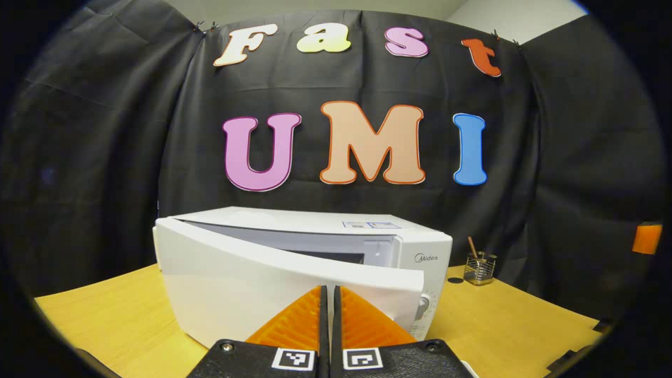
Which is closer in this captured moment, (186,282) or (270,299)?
(270,299)

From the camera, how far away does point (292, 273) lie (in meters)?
0.153

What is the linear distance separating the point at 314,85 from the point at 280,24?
527 millimetres

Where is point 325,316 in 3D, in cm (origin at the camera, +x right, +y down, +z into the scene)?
(-0.5, 7.7, 10.3)

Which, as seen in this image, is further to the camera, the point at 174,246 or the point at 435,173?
the point at 435,173

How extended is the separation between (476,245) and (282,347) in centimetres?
85.5

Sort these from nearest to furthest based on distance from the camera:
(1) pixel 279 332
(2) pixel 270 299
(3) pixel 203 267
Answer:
1. (1) pixel 279 332
2. (2) pixel 270 299
3. (3) pixel 203 267

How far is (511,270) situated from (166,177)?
1522mm

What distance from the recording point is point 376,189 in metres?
0.691

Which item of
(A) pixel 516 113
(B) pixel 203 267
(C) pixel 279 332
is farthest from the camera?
(A) pixel 516 113

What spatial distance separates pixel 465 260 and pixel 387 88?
75.6cm

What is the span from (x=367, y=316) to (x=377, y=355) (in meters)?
0.041

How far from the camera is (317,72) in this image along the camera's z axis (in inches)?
28.47

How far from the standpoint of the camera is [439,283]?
0.835ft

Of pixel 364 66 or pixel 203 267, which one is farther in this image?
pixel 364 66

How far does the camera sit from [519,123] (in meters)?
0.663

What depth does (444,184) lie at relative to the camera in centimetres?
69.6

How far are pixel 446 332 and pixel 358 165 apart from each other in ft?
1.854

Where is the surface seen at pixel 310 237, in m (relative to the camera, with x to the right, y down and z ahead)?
(-0.031, 0.067, 0.271)

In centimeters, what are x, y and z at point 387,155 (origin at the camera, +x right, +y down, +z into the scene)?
(16.3, -12.1, 69.2)

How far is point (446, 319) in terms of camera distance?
36.3 centimetres

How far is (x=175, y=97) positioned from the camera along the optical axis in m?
0.748

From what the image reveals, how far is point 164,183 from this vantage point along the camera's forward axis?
0.726 metres
